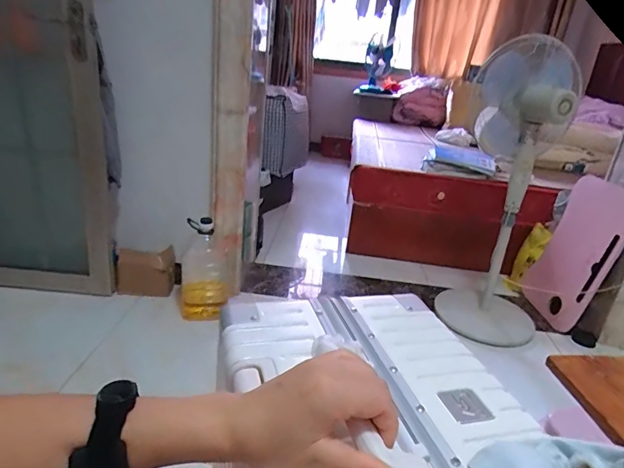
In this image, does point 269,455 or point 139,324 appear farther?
point 139,324

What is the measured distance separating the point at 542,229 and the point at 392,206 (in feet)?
2.350

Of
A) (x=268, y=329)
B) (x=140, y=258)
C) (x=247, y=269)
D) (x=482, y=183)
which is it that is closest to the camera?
(x=268, y=329)

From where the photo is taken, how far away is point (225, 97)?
139.5cm

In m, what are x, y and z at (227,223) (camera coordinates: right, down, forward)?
(-0.317, -0.040, 1.637)

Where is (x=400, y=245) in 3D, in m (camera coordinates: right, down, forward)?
(0.485, 0.062, 2.386)

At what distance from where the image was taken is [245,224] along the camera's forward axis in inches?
64.29

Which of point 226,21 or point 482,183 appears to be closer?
point 226,21

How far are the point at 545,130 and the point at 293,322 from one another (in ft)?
4.575

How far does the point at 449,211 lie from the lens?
2254 millimetres

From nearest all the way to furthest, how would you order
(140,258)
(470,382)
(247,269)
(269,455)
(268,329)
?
(269,455) → (470,382) → (268,329) → (140,258) → (247,269)

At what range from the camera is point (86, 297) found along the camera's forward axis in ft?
5.599

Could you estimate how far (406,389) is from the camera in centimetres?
41.4

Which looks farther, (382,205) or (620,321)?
(382,205)

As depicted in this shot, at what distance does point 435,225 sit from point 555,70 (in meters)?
0.935

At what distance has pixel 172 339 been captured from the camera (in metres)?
1.652

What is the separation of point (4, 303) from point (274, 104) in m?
1.480

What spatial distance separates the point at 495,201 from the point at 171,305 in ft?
5.315

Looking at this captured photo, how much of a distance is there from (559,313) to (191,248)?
1.453 m

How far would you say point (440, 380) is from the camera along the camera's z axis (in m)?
0.433

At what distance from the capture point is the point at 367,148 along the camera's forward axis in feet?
8.153

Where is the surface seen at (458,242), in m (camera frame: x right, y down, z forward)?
(0.786, 0.045, 2.337)

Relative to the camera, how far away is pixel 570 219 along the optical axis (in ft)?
6.160
